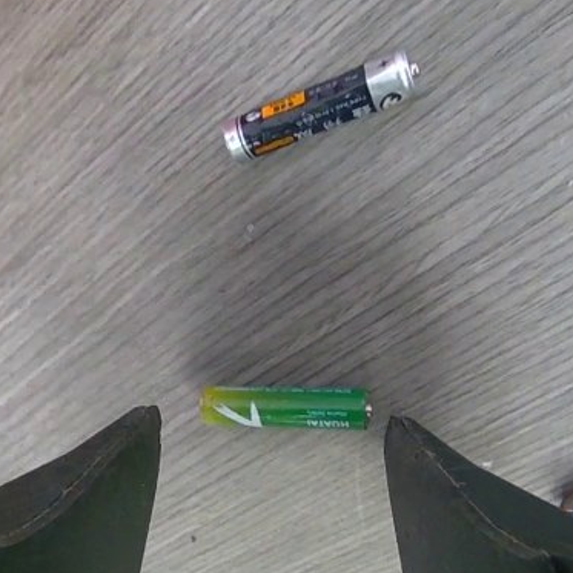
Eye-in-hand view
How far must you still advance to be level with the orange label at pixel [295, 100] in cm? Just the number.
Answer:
4.0
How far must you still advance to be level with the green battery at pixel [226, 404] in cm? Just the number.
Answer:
0.7
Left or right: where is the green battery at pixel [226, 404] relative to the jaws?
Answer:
left
